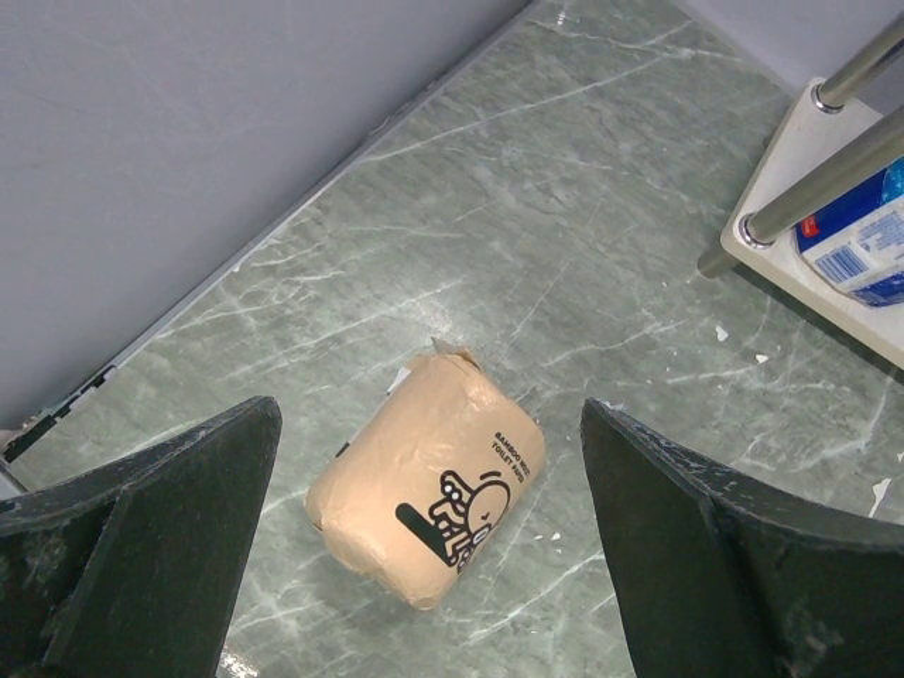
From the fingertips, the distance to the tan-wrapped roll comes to 15.5 centimetres.
